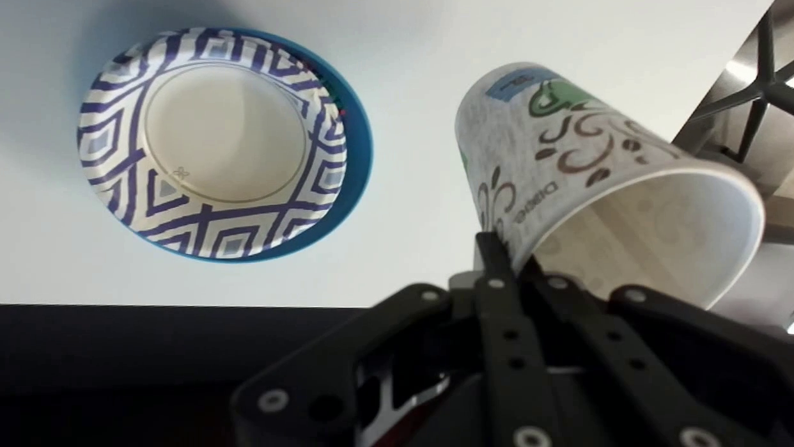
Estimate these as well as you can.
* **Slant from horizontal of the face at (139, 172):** 61°
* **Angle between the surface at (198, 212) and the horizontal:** 66°
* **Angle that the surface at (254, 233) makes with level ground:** 65°
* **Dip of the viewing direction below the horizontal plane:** 47°
